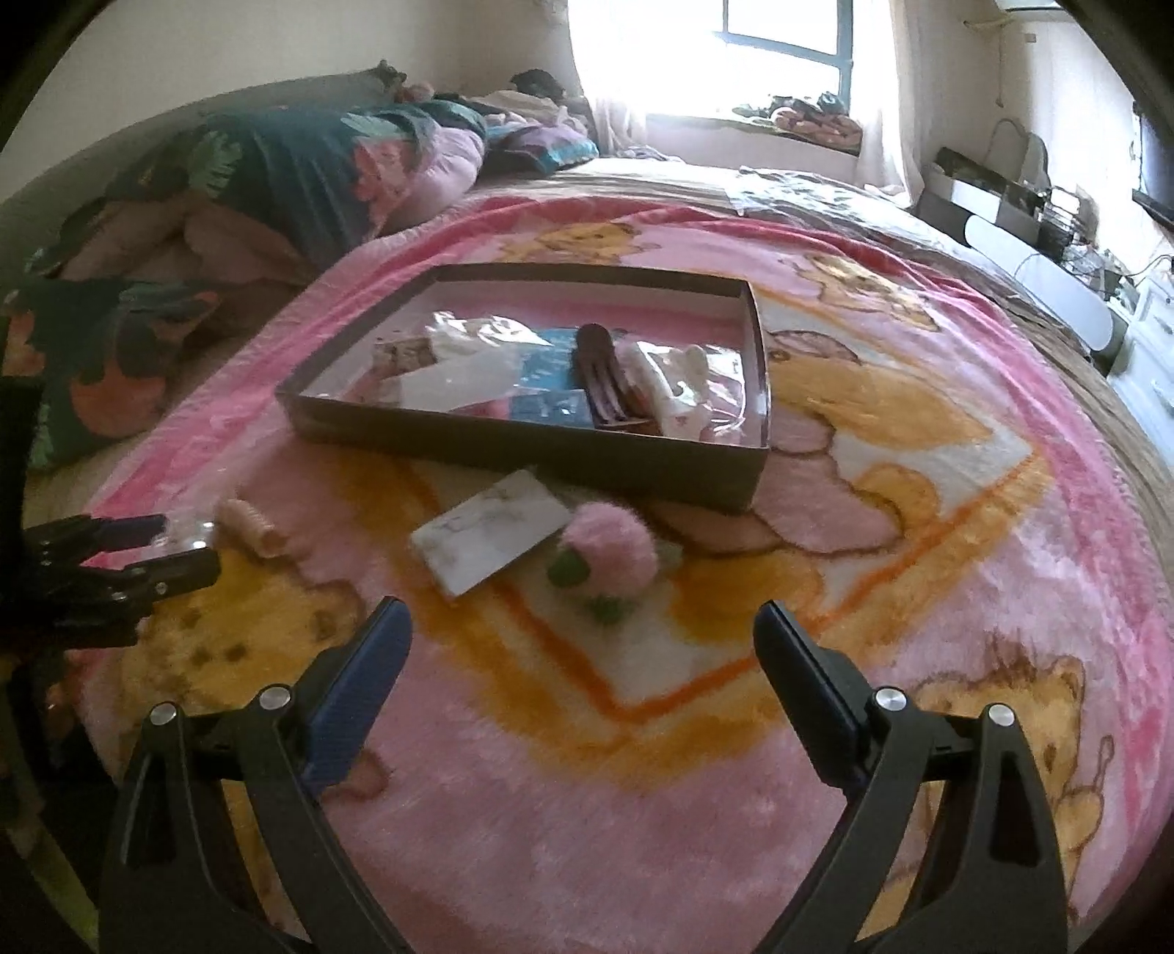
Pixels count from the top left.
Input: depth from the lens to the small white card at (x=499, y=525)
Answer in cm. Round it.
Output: about 19 cm
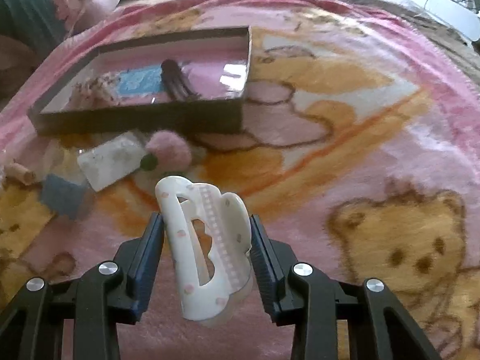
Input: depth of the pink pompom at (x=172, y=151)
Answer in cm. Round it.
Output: about 20 cm
